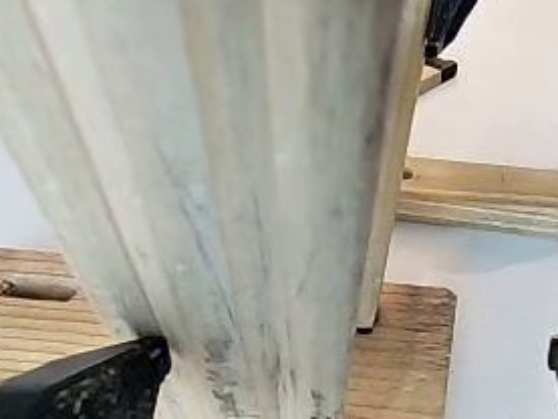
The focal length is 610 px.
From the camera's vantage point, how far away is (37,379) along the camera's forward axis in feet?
0.244

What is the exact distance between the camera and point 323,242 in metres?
0.075

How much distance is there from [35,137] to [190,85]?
22 mm

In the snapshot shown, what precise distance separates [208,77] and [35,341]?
0.212 metres

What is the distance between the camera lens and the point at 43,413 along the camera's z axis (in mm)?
66

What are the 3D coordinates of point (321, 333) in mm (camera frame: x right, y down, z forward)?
(6, 18, 89)

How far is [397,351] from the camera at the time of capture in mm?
217

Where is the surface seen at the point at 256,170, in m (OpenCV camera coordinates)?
(-0.002, -0.004, 0.070)

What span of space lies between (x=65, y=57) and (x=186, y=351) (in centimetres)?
4.9

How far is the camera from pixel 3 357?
0.790ft

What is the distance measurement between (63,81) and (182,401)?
0.066m

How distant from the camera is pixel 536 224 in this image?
308 millimetres

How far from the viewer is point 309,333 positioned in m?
0.089

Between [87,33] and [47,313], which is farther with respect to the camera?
[47,313]

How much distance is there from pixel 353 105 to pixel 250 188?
15 millimetres

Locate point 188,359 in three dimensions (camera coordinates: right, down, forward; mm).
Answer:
(-15, 25, 100)

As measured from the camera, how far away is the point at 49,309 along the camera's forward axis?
26.0 cm

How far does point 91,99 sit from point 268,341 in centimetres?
4.2

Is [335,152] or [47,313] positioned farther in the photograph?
[47,313]

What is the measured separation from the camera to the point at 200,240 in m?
0.079
